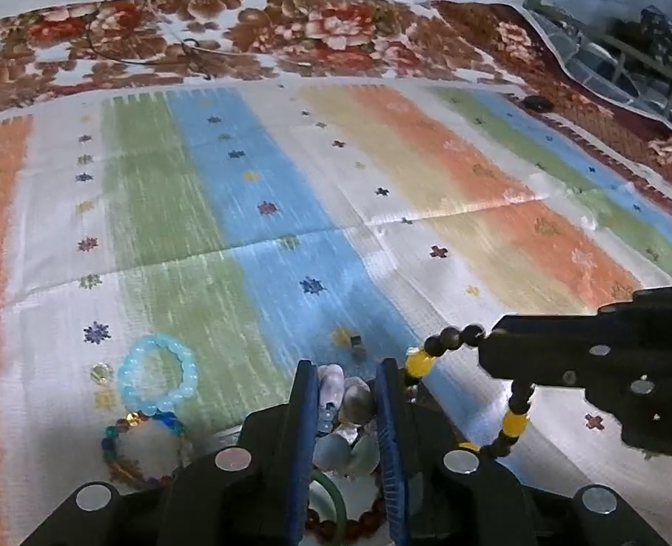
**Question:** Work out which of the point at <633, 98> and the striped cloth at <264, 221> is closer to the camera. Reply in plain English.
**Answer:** The striped cloth at <264, 221>, I think.

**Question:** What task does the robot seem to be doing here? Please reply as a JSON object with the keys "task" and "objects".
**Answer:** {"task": "picking up or sorting beaded bracelets", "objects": ["beaded bracelets"]}

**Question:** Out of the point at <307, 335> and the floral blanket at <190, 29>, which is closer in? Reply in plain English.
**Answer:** The point at <307, 335> is nearer the lens.

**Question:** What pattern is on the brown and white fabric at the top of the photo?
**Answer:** Large flowers

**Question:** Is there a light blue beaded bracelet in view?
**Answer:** Yes, a light blue beaded bracelet is lying on the left side.

